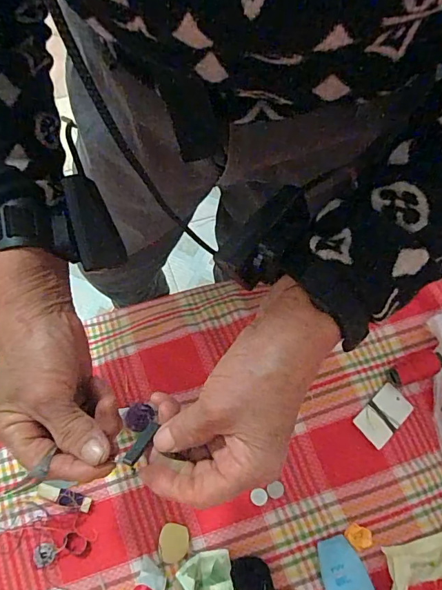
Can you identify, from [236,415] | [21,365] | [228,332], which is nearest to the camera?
[236,415]

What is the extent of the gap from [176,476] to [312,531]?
0.244 m

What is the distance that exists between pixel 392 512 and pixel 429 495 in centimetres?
4.7

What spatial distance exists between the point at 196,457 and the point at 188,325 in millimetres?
257

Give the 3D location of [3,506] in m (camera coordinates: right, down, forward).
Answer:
(-0.227, 0.221, 0.409)

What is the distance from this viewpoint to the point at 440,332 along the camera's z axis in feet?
1.683

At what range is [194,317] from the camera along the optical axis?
21.10 inches

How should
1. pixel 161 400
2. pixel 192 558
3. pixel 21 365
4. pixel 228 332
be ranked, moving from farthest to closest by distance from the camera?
pixel 228 332 > pixel 192 558 > pixel 161 400 > pixel 21 365

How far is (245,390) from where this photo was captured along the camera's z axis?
24.0 cm

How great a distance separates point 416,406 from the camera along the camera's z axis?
49.5 centimetres

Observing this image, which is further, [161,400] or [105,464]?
[161,400]

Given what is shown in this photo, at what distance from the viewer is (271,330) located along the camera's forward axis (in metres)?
0.253

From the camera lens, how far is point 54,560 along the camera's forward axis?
394 mm

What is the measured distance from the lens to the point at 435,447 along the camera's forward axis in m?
0.476

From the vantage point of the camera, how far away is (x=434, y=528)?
0.430 meters

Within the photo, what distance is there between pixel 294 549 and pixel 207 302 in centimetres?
30.1

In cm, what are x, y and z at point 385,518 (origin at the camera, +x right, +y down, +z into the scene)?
(17.2, 23.4, 43.1)

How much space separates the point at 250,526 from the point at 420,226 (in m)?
0.337

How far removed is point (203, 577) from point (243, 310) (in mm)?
298

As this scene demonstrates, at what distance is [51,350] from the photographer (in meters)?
0.272

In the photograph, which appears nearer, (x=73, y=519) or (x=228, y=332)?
(x=73, y=519)

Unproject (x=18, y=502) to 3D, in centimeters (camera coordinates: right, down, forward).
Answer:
(-21.3, 21.7, 41.3)

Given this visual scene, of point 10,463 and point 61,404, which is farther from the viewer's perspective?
point 10,463
